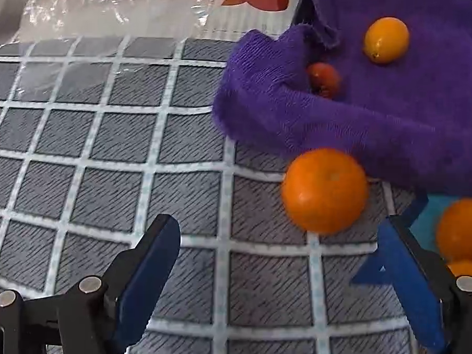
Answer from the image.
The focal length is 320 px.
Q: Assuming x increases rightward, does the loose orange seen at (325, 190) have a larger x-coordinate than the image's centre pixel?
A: yes
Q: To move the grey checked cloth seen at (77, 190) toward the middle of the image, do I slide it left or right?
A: right
